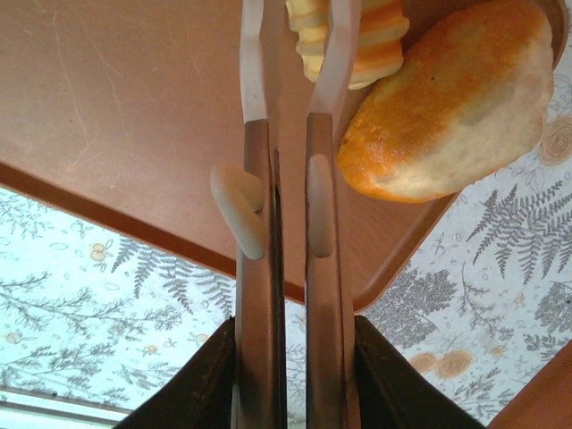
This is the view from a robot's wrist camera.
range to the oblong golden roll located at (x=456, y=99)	18 cm
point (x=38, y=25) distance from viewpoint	18 cm
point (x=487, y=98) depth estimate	17 cm
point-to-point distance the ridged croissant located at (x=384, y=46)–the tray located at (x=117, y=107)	16 cm
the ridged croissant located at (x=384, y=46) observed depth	19 cm
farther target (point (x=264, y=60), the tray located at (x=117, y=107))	The tray located at (x=117, y=107)
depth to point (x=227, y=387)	7 cm
